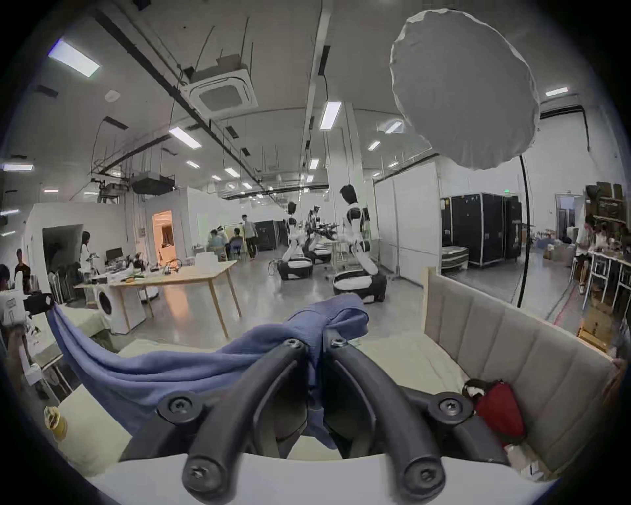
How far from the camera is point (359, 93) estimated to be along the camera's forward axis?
14.101 feet

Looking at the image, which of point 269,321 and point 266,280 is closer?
point 269,321

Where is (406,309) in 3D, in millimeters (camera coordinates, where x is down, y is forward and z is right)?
(683, 2031, 1097)

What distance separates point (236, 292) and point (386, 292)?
2.695 meters

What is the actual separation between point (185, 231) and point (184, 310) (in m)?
4.579

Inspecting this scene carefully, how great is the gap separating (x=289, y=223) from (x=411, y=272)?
2405 mm

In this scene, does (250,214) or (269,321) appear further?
(250,214)

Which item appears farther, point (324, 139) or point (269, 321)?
point (324, 139)

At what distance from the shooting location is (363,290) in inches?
88.54

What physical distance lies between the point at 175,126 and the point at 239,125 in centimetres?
357.4

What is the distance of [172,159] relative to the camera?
6.056 m

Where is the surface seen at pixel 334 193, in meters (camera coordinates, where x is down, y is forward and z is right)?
(-1.848, 5.601, 0.573)

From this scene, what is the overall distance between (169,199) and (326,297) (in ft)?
22.927

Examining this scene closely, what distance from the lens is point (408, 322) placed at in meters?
1.749

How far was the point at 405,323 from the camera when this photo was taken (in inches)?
68.59

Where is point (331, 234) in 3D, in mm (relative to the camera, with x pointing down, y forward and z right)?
(-211, 2178, 189)

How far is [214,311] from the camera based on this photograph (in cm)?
252.5

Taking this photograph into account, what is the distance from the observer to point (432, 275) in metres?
0.837

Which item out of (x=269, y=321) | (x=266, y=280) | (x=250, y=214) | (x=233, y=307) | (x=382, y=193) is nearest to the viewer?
(x=269, y=321)

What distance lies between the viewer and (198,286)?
3.894 m

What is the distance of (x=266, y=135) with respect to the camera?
651.9 centimetres

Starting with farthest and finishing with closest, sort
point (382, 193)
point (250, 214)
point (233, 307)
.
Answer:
point (250, 214) → point (382, 193) → point (233, 307)

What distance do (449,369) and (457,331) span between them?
17.0 cm
